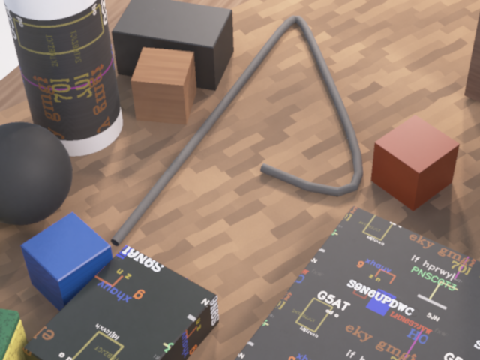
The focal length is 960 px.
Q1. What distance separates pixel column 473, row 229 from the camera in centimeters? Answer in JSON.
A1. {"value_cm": 62.4}

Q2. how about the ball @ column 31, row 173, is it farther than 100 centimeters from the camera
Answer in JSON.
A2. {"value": false}

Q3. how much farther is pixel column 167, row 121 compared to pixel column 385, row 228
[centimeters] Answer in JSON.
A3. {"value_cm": 10.2}

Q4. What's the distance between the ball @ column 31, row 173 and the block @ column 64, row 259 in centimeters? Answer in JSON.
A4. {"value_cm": 6.2}

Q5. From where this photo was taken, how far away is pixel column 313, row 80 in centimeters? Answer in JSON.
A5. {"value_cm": 73.1}

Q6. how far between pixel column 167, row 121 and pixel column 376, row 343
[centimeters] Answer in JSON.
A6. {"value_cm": 24.6}

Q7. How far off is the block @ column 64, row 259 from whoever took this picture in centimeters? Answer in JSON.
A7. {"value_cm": 56.6}

